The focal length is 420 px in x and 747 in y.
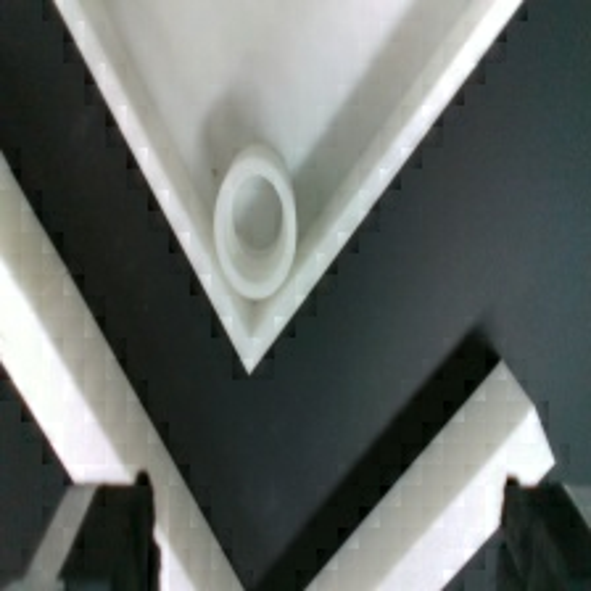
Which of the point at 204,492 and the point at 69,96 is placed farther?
the point at 204,492

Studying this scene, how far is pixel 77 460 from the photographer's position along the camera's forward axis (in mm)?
178

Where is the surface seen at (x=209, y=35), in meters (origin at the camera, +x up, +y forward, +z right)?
(0.061, 0.177, -0.038)

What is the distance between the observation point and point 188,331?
7.88 inches

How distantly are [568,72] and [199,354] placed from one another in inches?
7.26

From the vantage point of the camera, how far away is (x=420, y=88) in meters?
0.166

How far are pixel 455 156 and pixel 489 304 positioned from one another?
1.79 inches

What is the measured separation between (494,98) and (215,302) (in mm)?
132

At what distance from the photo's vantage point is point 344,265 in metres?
0.196

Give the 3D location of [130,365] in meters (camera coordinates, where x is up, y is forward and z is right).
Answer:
(-0.020, 0.202, -0.082)

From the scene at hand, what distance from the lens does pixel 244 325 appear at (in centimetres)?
17.0

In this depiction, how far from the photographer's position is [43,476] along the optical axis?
0.212 m

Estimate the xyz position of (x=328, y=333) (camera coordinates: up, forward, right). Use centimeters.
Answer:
(-1.2, 20.2, 1.4)

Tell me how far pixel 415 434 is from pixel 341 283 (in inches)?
2.36

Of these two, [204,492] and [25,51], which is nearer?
[25,51]

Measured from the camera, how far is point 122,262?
19.3 centimetres

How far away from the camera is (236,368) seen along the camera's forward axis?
0.670 feet

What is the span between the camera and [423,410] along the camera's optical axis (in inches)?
8.30

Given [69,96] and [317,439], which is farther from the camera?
[317,439]

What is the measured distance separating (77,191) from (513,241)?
20.0cm

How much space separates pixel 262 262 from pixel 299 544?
94mm
